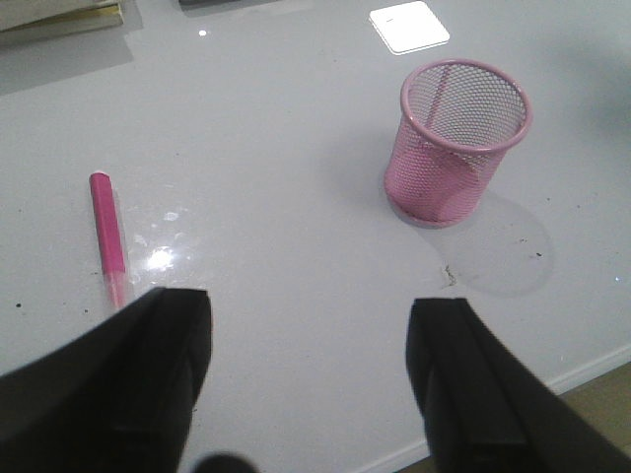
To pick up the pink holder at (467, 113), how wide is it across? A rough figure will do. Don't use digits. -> eight centimetres
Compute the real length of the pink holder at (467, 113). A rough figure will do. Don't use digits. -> twelve centimetres
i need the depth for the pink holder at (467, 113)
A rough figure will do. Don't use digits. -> thirty-eight centimetres
